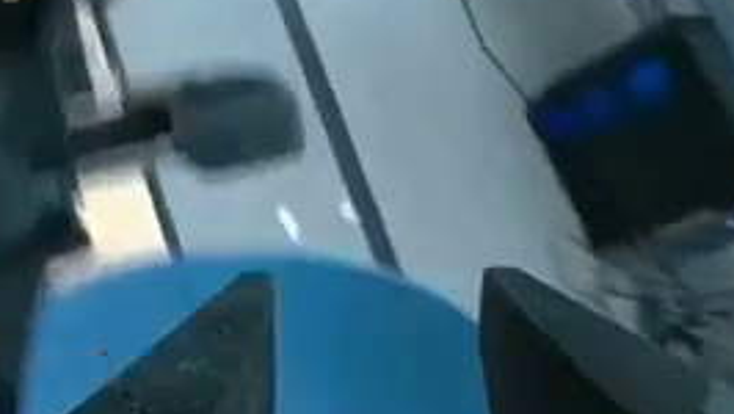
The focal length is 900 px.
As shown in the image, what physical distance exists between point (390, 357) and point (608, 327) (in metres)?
0.215

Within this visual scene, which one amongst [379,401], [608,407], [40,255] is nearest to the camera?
[608,407]

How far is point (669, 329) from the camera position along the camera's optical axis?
249.8cm

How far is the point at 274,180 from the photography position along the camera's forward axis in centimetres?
173.8

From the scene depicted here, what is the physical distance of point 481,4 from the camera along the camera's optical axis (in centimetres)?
250.4

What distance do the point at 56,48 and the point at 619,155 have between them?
2320mm

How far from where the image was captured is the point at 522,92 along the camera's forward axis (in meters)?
2.491

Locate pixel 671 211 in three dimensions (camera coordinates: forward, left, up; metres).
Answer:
(2.317, -0.759, -0.006)

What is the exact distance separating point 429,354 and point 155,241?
203 mm

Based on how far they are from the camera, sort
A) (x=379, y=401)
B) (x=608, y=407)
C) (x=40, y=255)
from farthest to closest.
(x=379, y=401)
(x=40, y=255)
(x=608, y=407)

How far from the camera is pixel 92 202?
1.421ft

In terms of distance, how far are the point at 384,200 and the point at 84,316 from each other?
1.656 meters

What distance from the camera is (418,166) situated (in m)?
2.062

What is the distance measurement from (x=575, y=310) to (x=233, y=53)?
174.1cm

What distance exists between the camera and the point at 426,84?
2.202 m

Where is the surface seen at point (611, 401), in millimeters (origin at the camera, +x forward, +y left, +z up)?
(74, -19, -15)

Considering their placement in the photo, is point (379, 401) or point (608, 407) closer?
point (608, 407)

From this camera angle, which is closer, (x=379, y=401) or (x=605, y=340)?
(x=605, y=340)

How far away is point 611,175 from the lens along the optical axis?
239.7 centimetres

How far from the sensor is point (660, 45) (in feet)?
7.383

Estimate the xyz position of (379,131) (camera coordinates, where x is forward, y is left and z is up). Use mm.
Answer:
(2012, -23, 173)
